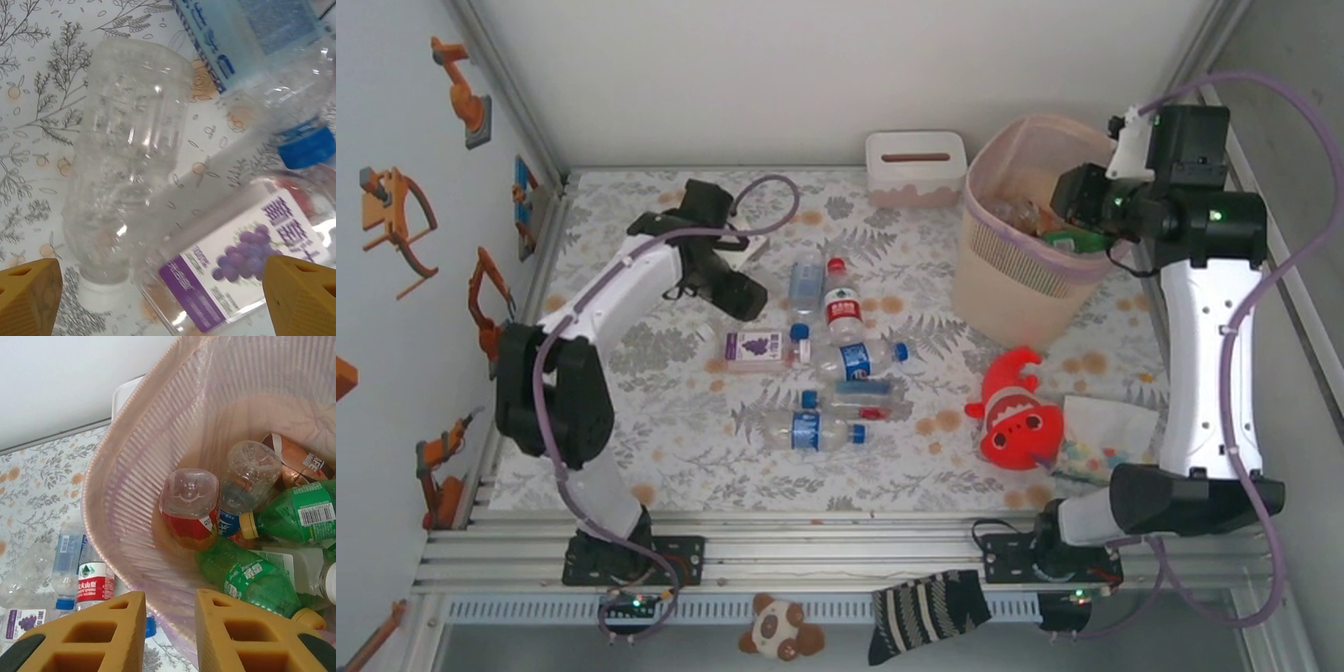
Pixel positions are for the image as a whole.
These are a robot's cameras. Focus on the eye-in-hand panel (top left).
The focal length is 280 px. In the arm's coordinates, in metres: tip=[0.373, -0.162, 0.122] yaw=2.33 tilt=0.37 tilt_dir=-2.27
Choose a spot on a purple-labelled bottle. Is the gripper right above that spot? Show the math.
Purple-labelled bottle: at (251, 259)
Spot straight below the gripper: (168, 202)
Gap right in the picture ≈ 0.050 m
Gap up in the picture ≈ -0.027 m
Picture right, in the arm's axes = (cos(yaw), sin(yaw)) = (cos(2.33), sin(2.33)) = (-0.688, 0.725)
Picture up, in the arm's axes = (-sin(yaw), cos(yaw)) = (-0.725, -0.688)
Move = gap right × picture right + gap up × picture up = 0.050 × (-0.688, 0.725) + (-0.027) × (-0.725, -0.688) = (-0.015, 0.055) m
Target = tip + move = (0.373, -0.162) + (-0.015, 0.055) = (0.358, -0.107) m
Length of the move = √((-0.015)² + 0.055²) = 0.057 m
Lined up (within 0.02 m)? 0.057 ≥ 0.02, so no
